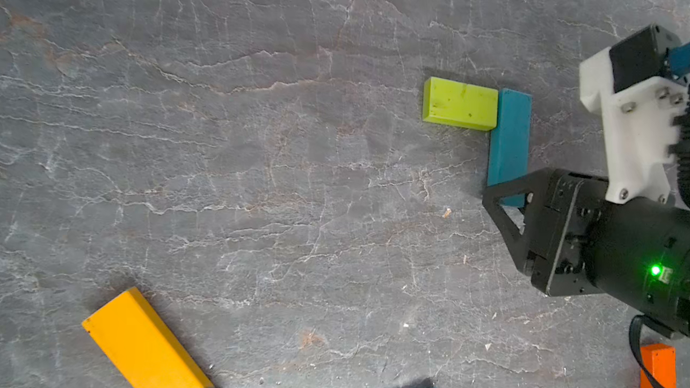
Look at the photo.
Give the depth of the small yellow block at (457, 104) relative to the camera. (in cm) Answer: I'd say 28.4 cm.
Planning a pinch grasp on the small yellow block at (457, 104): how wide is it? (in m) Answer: 0.032 m wide.
